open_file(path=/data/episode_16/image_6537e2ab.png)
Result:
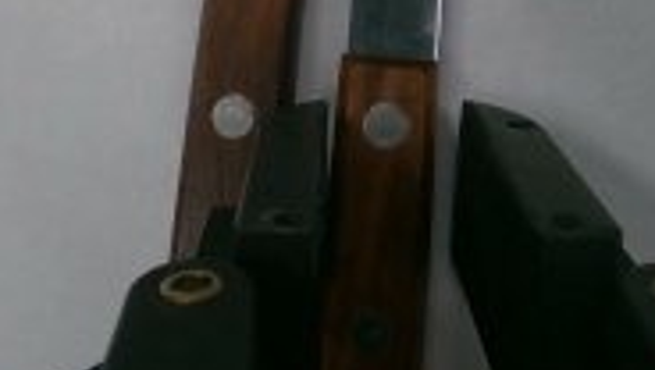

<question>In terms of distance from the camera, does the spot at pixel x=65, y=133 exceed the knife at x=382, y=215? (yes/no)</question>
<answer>yes</answer>
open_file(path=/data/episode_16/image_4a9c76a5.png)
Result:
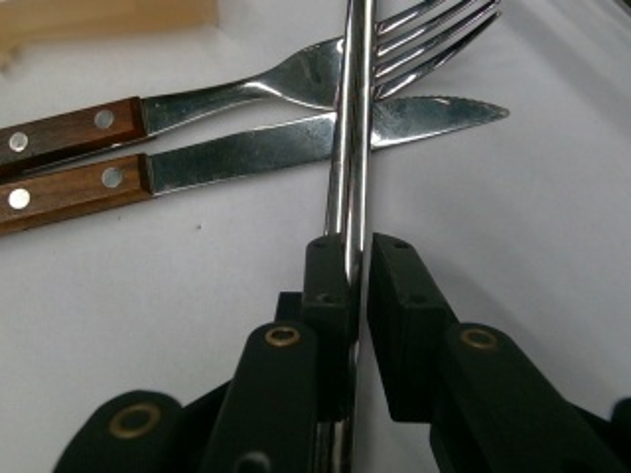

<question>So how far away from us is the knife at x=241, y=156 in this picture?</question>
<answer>12.7 cm</answer>
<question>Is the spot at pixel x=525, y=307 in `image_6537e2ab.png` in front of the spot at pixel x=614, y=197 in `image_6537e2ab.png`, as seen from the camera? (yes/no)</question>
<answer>yes</answer>
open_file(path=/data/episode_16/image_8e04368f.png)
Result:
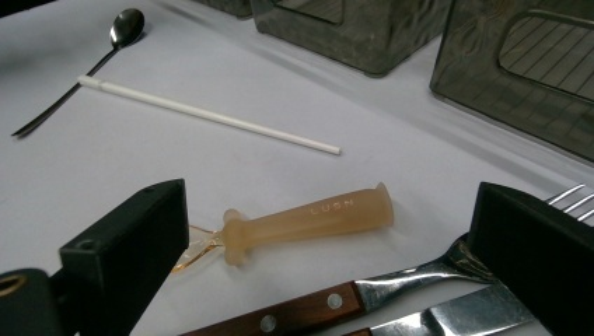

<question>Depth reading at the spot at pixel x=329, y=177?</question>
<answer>16.8 cm</answer>
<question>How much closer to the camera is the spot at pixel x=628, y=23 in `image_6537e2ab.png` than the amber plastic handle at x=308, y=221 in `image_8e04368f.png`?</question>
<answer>3.2 cm</answer>
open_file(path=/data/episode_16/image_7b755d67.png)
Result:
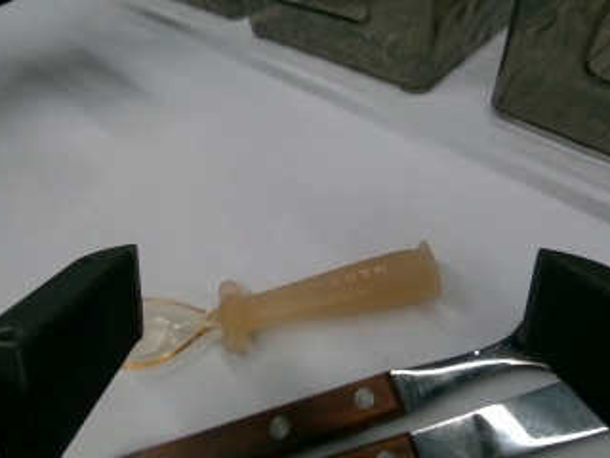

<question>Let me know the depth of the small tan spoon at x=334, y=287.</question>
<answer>14.4 cm</answer>
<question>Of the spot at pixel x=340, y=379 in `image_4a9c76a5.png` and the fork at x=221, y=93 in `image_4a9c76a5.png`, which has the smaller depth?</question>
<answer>the spot at pixel x=340, y=379 in `image_4a9c76a5.png`</answer>
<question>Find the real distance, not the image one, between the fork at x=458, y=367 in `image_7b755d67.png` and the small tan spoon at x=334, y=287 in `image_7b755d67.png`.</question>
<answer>4.6 cm</answer>
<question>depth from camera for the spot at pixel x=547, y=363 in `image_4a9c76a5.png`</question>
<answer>11.7 cm</answer>
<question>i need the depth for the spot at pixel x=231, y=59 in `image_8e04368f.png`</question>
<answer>26.8 cm</answer>
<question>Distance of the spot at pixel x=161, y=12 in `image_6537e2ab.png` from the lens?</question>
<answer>11.2 cm</answer>
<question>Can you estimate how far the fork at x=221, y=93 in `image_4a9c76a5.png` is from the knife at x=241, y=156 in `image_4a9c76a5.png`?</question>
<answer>2.1 cm</answer>
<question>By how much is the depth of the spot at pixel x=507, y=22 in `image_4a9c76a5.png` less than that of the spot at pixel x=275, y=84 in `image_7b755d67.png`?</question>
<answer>12.4 cm</answer>
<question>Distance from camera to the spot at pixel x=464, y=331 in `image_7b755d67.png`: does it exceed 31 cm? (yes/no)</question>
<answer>no</answer>
